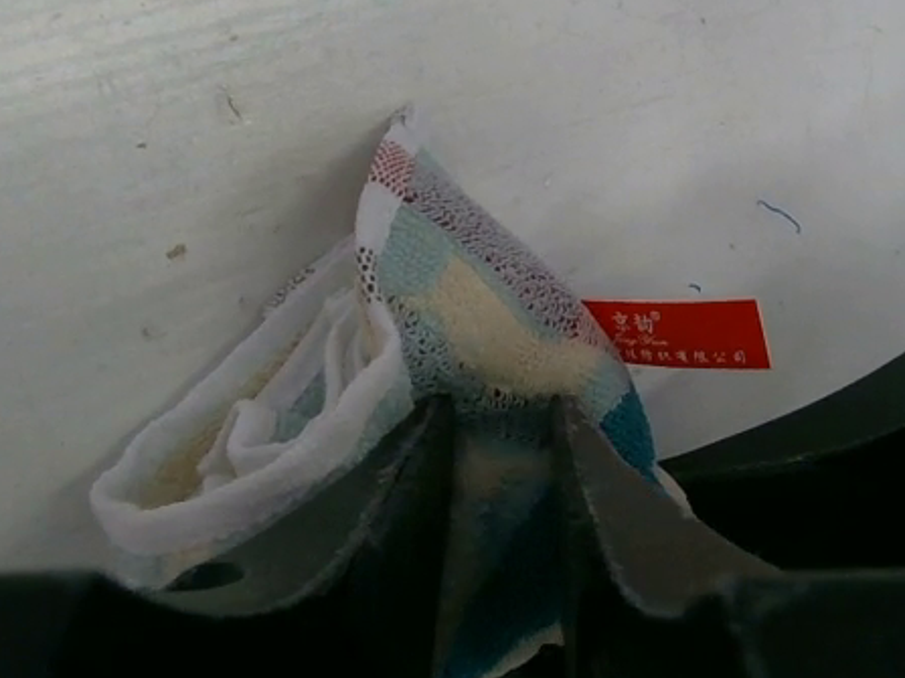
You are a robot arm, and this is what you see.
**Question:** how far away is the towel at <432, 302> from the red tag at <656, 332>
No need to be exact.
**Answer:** 2 inches

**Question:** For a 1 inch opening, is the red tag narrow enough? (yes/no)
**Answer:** Yes

